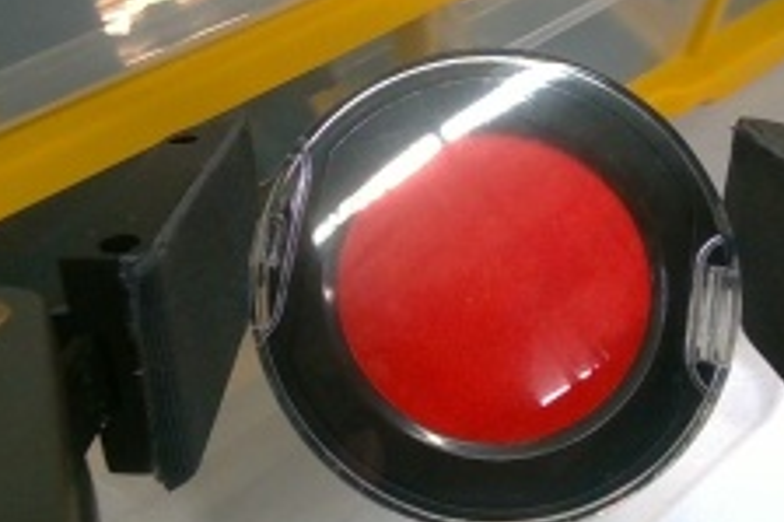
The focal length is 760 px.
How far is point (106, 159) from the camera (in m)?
0.142
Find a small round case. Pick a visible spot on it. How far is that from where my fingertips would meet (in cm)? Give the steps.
Where the fingertips would meet: at (474, 205), depth ≈ 10.8 cm
Small round case: at (495, 341), depth ≈ 8.7 cm
Ahead = object depth - fingertip depth = 8.7 - 10.8 = -2.1 cm
Right of the fingertips ≈ 0.1 cm
Down from the fingertips ≈ 1.6 cm
Distance = √(ahead² + right² + down²) = √((-2.1)² + 0.1² + 1.6²) = 2.6 cm
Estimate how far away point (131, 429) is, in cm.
7.9
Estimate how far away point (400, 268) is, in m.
0.089
